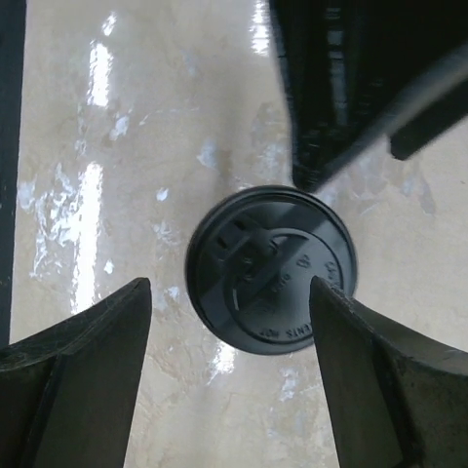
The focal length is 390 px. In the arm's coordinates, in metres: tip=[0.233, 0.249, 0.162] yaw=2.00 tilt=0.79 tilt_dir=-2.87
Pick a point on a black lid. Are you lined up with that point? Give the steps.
Black lid: pixel (257, 251)
Going straight down, the gripper lands at: (219, 269)
Gap right in the image ≈ 0.019 m
Gap up in the image ≈ 0.009 m
Image right, in the arm's axes = (cos(yaw), sin(yaw)) = (cos(2.00), sin(2.00)) = (-0.416, 0.909)
Image up, in the arm's axes = (-sin(yaw), cos(yaw)) = (-0.909, -0.416)
Move = gap right × image right + gap up × image up = 0.019 × (-0.416, 0.909) + 0.009 × (-0.909, -0.416) = (-0.016, 0.014) m
New position = tip + move = (0.233, 0.249) + (-0.016, 0.014) = (0.217, 0.263) m
Length of the move = √((-0.016)² + 0.014²) = 0.021 m
Lined up (within 0.02 m)? 0.021 ≥ 0.02, so no
